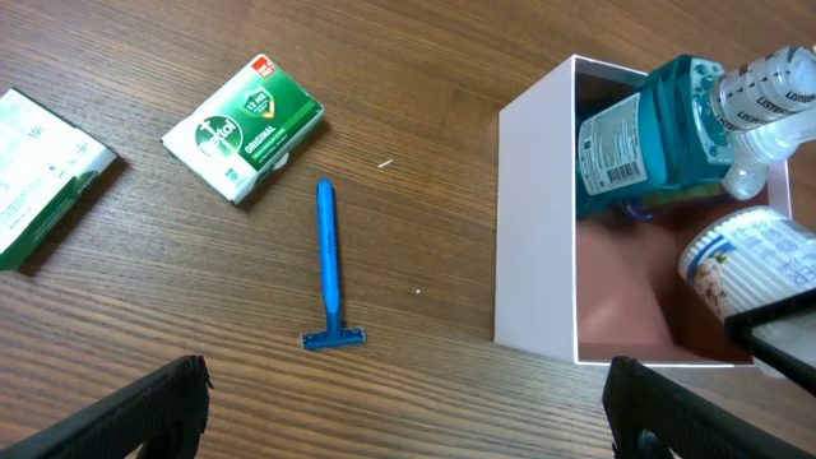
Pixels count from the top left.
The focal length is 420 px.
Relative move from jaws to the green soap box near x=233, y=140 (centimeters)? 10.7 centimeters left, 1.0 centimeters up and 18.2 centimeters forward
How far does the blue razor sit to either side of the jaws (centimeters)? 4.6 centimeters left
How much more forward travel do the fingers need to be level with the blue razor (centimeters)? 14.6 centimeters
